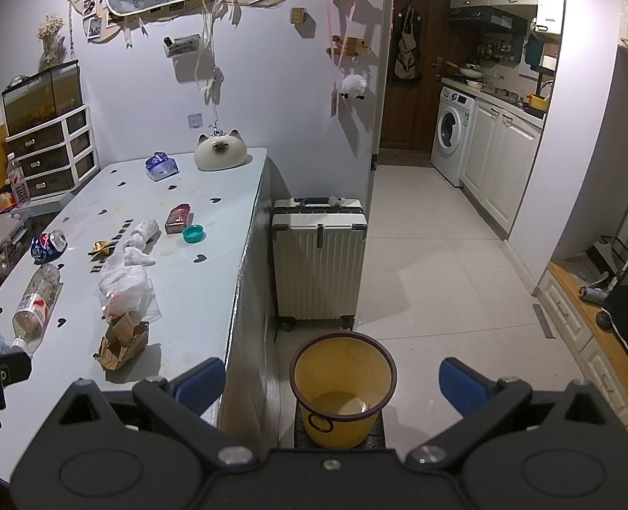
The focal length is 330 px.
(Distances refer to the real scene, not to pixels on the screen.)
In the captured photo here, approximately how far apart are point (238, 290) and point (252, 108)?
2.625 feet

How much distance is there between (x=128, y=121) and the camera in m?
1.084

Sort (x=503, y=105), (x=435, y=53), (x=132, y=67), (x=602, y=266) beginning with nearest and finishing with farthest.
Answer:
(x=132, y=67) → (x=602, y=266) → (x=503, y=105) → (x=435, y=53)

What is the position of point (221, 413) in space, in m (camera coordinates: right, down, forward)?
(-0.128, 0.211, 0.397)

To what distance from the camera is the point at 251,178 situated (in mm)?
972

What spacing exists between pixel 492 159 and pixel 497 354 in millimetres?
1458

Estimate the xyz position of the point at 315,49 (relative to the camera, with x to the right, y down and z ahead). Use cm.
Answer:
(-0.4, -71.0, 98.4)

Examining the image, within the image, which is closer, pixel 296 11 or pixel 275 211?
pixel 296 11

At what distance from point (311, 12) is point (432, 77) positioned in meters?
2.461

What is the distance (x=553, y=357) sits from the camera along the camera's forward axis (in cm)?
126.5

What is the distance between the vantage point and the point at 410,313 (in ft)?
5.055

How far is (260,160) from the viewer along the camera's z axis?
108.8cm

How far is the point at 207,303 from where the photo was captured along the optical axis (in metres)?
0.558

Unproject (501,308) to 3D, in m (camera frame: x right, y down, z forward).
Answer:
(1.005, 0.276, 1.555)

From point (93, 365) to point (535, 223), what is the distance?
6.773 ft

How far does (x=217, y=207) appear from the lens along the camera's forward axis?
829 mm

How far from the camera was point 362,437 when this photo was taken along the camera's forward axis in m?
0.740

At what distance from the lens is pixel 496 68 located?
246.8 centimetres

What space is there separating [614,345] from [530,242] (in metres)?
0.834

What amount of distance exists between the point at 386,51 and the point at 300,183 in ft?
2.034

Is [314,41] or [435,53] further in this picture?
[435,53]

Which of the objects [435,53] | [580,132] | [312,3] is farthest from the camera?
[435,53]

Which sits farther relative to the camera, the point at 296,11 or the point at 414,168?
the point at 414,168
